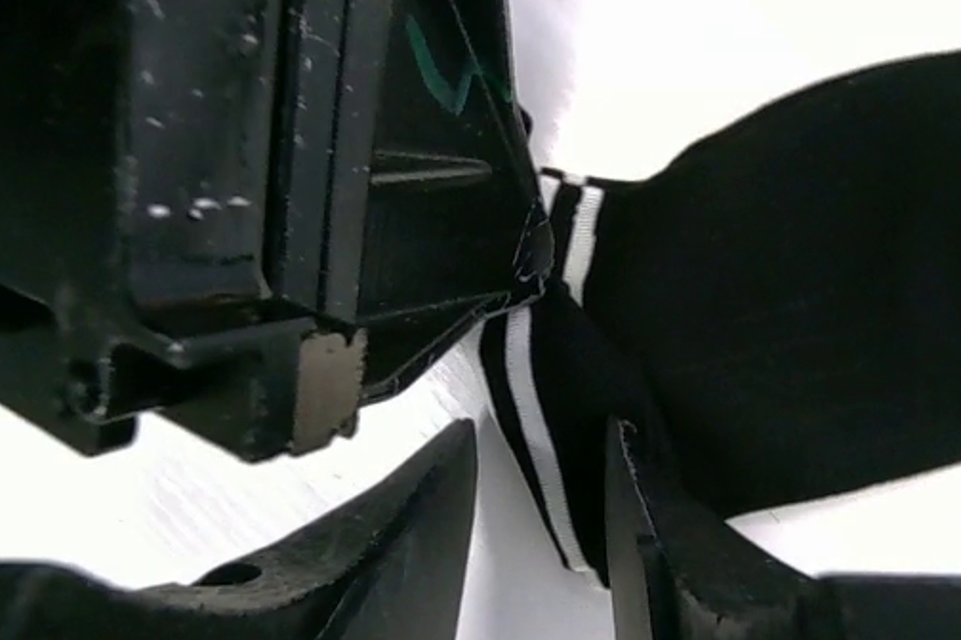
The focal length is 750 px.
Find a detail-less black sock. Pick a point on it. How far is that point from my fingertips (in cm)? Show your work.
Where the fingertips would meet: at (539, 432), depth ≈ 14.9 cm
Detail-less black sock: at (891, 277), depth ≈ 14.6 cm
Ahead = object depth − fingertip depth = 14.6 − 14.9 = -0.3 cm
Right of the fingertips ≈ 6.9 cm
Down from the fingertips ≈ -3.1 cm
Straight-line distance = √(ahead² + right² + down²) = √((-0.3)² + 6.9² + (-3.1)²) = 7.6 cm
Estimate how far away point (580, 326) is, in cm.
14.9
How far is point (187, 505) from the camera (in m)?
0.157
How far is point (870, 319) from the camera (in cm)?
14.6
